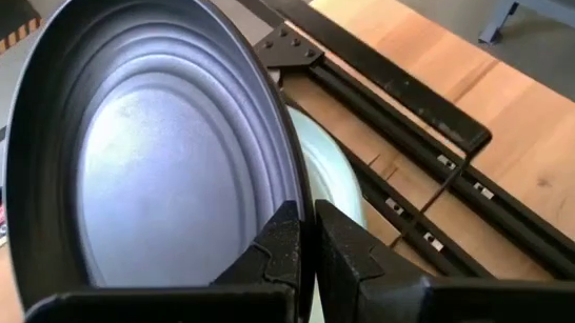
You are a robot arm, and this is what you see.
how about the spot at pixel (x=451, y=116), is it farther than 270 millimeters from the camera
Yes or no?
no

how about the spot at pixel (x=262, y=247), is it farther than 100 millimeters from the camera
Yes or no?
no

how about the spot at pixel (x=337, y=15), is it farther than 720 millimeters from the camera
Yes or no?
no

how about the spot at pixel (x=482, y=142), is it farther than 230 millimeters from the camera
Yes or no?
no

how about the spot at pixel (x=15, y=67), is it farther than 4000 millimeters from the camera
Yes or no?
no

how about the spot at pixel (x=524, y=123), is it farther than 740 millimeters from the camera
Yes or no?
no

